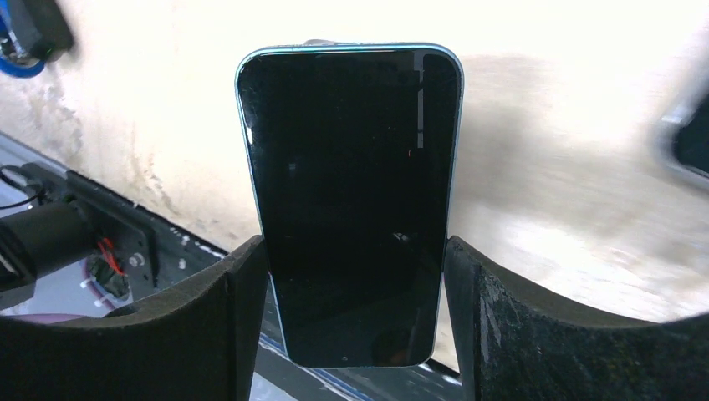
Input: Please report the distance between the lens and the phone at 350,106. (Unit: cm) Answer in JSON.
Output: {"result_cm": 11.3}
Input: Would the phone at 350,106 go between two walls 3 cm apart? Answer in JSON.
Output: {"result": false}
